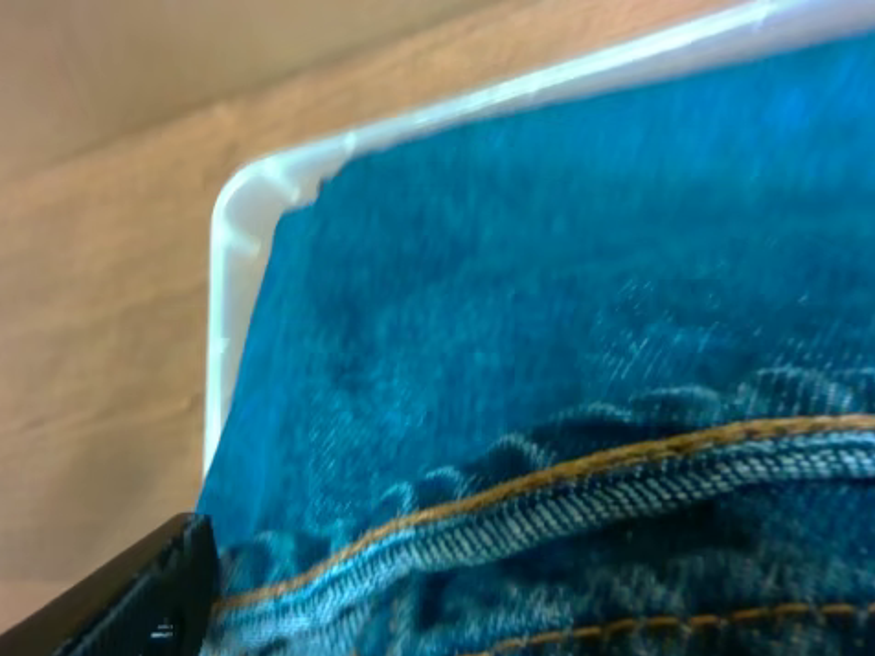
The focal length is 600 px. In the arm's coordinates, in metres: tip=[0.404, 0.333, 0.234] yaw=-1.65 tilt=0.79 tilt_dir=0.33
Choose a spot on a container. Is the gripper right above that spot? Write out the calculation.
Container: at (767, 26)
Spot straight below the gripper: (566, 518)
Offset right in the image ~ 0.098 m
Offset up in the image ~ 0.171 m
Image right, in the arm's axes = (cos(yaw), sin(yaw)) = (cos(-1.65), sin(-1.65)) = (-0.079, -0.997)
Image up, in the arm's axes = (-sin(yaw), cos(yaw)) = (0.997, -0.079)
Move = offset right * image right + offset up * image up = 0.098 * (-0.079, -0.997) + 0.171 * (0.997, -0.079) = (0.163, -0.111) m
Goal = tip + move = (0.404, 0.333) + (0.163, -0.111) = (0.567, 0.222) m
Distance to move = sqrt(0.163**2 + (-0.111)**2) = 0.197 m
Lined up (within 0.02 m)? 0.197 >= 0.02, so no
